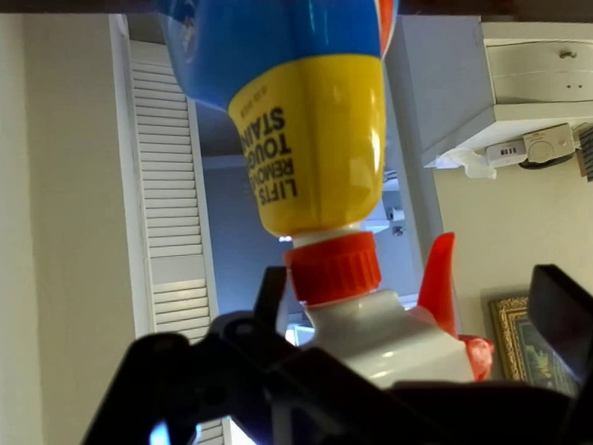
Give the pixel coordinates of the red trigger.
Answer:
(439, 285)

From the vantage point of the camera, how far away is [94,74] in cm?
130.1

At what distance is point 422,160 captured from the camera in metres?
1.277

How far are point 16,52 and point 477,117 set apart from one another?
1155 mm

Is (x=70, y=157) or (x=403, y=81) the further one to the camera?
(x=403, y=81)

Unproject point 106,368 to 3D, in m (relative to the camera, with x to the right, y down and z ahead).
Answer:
(-0.454, 0.350, 1.120)

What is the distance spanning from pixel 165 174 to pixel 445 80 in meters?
0.987

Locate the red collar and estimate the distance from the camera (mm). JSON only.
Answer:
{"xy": [335, 269], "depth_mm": 175}

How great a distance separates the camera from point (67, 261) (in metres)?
1.163

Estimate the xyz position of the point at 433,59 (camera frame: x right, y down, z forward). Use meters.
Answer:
(0.363, -0.434, 1.184)

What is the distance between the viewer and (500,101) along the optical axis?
3.135 feet

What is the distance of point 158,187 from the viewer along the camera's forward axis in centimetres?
158.3

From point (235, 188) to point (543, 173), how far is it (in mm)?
1582

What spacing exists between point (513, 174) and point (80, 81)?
4.090 feet

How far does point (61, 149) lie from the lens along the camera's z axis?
1230mm

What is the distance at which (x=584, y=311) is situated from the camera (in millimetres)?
122

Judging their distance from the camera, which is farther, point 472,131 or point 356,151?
point 472,131

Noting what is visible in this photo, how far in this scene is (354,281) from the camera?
6.94 inches

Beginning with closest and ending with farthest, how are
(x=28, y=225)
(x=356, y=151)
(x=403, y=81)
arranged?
1. (x=356, y=151)
2. (x=28, y=225)
3. (x=403, y=81)
